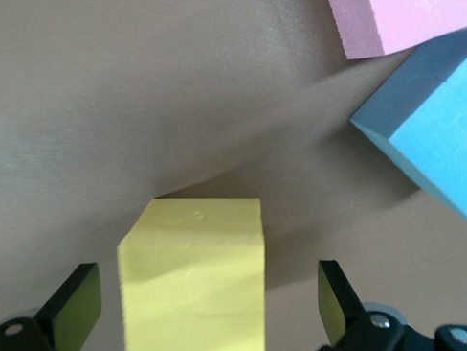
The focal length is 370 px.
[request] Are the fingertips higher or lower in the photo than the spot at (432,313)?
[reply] Higher
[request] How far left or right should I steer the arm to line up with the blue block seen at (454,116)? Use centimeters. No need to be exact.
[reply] Right 10 cm
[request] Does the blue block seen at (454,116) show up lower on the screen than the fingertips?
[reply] No
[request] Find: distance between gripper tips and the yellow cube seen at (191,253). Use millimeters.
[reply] ~17 mm
